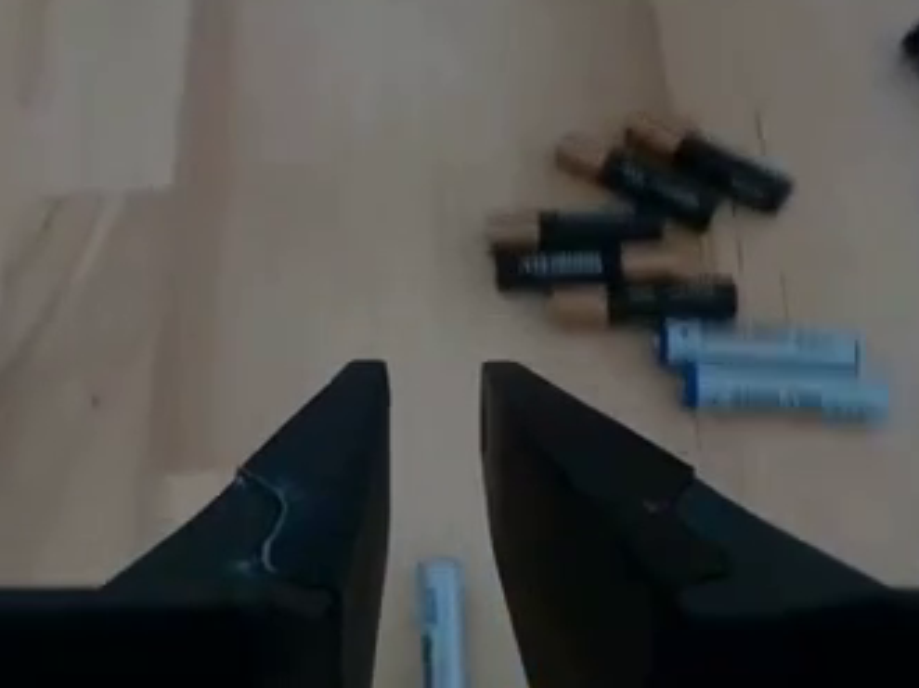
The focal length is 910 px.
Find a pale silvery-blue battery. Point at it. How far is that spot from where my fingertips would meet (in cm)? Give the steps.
Where the fingertips would meet: pixel (426, 401), depth: about 10.9 cm
Pale silvery-blue battery: pixel (725, 391), depth: about 20.2 cm
Forward = object depth - fingertip depth = 20.2 - 10.9 = 9.3 cm
Right of the fingertips: about 7.6 cm
Down from the fingertips: about 1.4 cm
Total distance = sqrt(forward^2 + right^2 + down^2) = sqrt(9.3^2 + 7.6^2 + 1.4^2) = 12.1 cm
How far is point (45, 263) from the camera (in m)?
0.249
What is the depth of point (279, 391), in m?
0.224
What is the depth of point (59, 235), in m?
0.252
